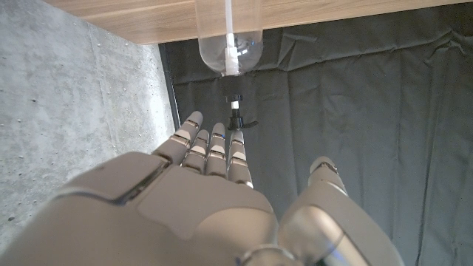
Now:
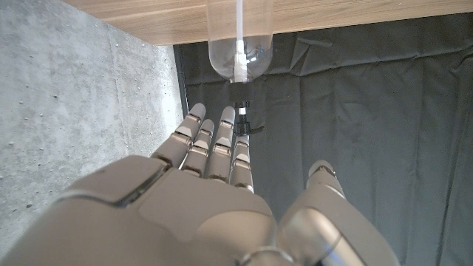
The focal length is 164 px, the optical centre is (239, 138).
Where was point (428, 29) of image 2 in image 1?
[403, 23]
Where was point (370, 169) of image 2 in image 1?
[357, 157]
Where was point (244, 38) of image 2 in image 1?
[234, 32]
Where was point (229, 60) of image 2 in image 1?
[220, 54]
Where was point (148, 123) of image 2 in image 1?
[136, 125]
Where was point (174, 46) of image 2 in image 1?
[159, 44]
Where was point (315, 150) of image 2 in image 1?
[305, 142]
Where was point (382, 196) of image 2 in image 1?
[369, 182]
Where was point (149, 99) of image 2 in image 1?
[136, 100]
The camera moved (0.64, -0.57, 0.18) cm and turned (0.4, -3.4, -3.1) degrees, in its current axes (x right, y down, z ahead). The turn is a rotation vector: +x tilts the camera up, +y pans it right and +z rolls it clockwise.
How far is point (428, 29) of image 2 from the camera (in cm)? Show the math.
In image 1: (403, 23)
Lens distortion: small, but non-square pixels can throw off triangulation
Depth ≈ 45.3 cm
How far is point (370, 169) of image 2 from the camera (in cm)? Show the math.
In image 1: (357, 157)
Lens distortion: small
Corrected for the turn = (357, 157) rotated by (-0.4, 3.4, 3.1) degrees = (371, 166)
Parallax in y = 166 - 169 = -3 px, too small to triangulate
Depth ≈ 55.5 cm
